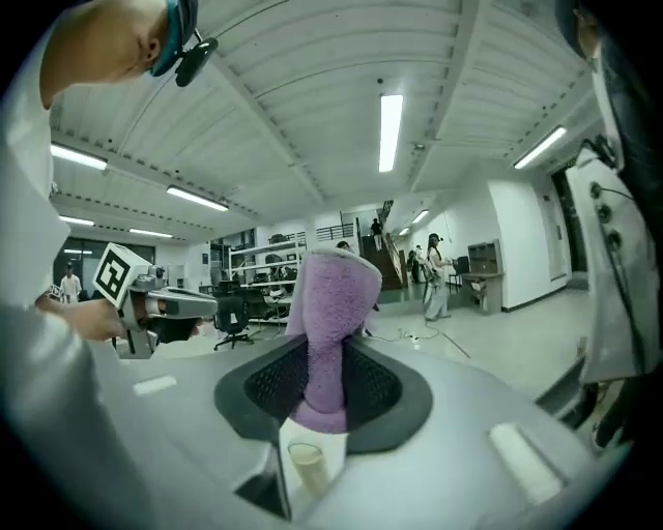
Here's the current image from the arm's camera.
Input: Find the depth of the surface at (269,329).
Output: 10.9 ft
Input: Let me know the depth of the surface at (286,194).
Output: 11.3 ft
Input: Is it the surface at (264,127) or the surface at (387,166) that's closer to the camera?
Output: the surface at (264,127)
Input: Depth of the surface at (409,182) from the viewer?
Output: 10.3 ft
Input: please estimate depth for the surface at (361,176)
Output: 9.9 ft
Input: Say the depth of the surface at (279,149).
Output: 5.9 ft
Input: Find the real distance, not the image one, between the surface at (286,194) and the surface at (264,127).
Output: 6.8 ft
